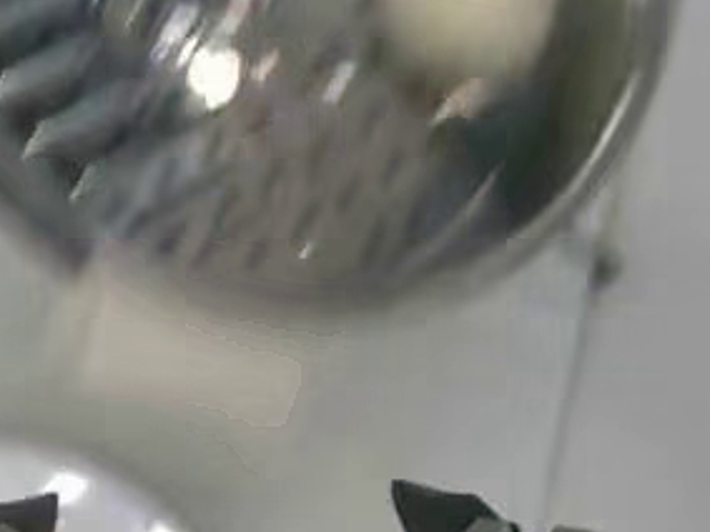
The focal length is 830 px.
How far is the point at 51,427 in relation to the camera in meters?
0.434

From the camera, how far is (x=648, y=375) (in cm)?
61.1

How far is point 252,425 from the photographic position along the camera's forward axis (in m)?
0.487

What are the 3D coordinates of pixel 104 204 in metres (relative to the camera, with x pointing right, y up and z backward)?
(-0.097, 0.024, -0.311)

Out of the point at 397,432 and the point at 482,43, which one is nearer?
the point at 482,43

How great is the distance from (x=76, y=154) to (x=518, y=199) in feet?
0.585

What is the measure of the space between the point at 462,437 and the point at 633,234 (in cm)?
19.1

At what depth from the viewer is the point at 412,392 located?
536 mm

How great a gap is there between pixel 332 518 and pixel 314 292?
0.746 ft

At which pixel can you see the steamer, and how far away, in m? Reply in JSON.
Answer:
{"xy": [139, 164], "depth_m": 0.319}

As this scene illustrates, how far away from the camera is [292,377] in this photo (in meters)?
0.501

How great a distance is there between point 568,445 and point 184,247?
0.351 m

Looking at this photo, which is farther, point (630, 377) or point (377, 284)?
point (630, 377)

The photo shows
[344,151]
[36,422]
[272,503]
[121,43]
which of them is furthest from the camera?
[272,503]

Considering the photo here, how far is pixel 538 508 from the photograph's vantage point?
1.870 ft

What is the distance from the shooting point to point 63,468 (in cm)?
42.5

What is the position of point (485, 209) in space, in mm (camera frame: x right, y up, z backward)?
(53, 23, -368)

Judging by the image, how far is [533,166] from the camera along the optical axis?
14.30 inches
